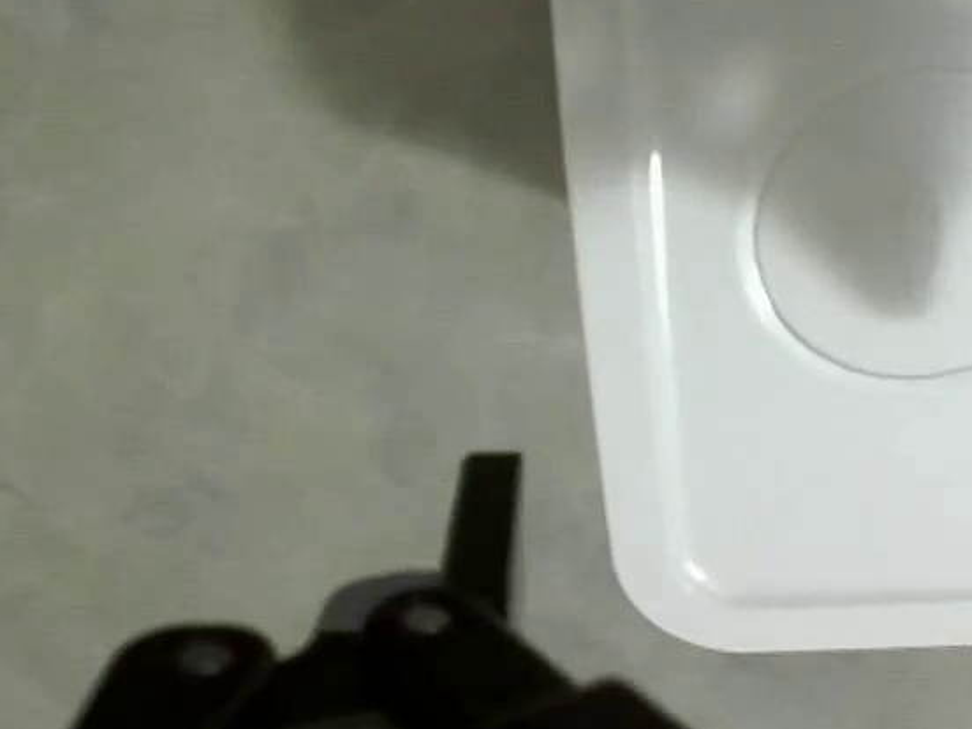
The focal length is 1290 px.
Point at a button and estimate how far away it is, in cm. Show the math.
Pixel: (958, 238)
Opposite edges: (914, 75), (934, 375)
Apparent span = sqrt((934 - 914)^2 + (375 - 75)^2) = 301 px
Actual span ≈ 4.8 cm
Distance = focal length * actual span / apparent span = 1290 * 4.8 / 301 = 20.6 cm
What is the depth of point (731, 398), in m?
0.211
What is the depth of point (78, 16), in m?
0.355
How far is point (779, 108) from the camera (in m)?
0.189
